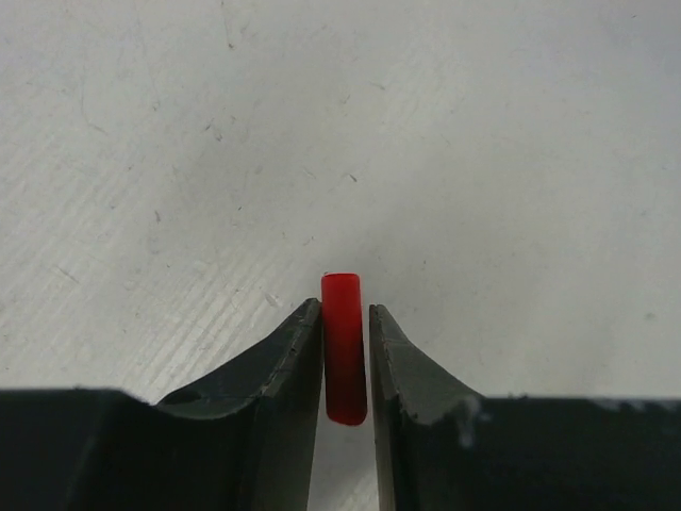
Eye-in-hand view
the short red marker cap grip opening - 1.2 cm.
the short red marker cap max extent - 4.6 cm.
